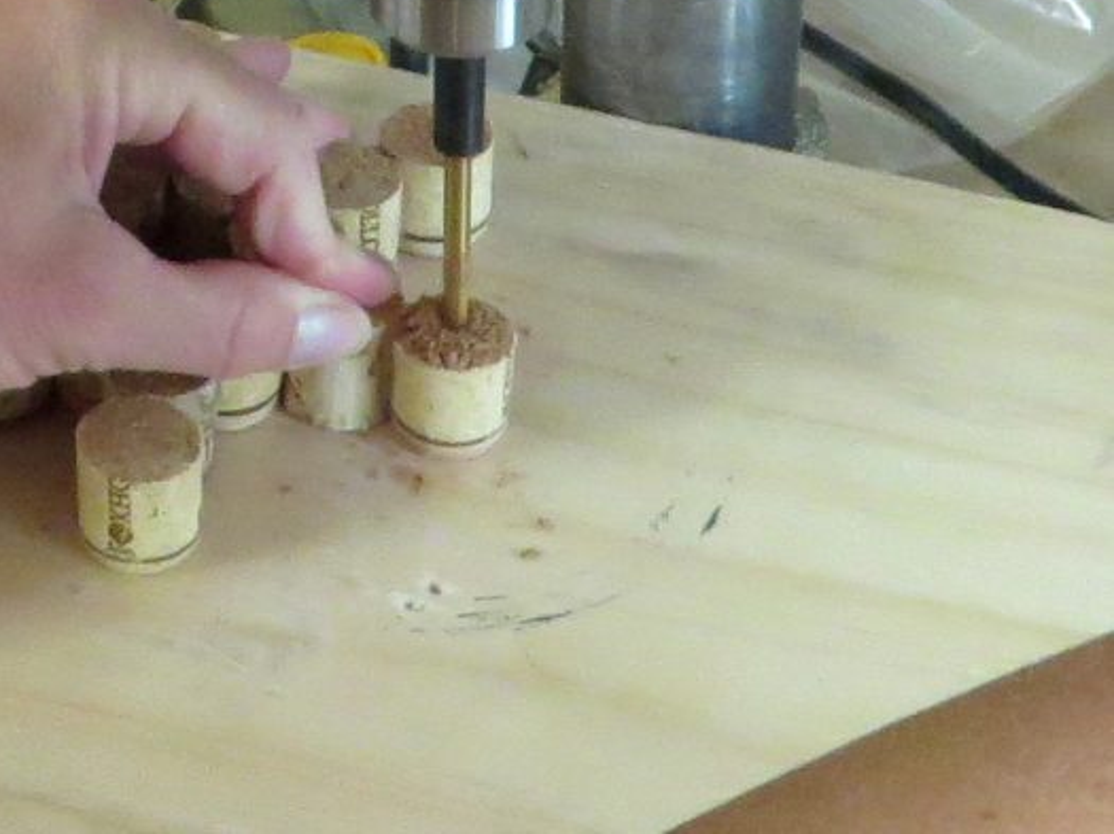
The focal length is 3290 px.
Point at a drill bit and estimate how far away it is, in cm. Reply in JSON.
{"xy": [459, 155], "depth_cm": 40.8}
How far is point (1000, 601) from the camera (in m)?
0.416
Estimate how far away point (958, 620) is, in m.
0.414
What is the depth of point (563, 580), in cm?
41.9
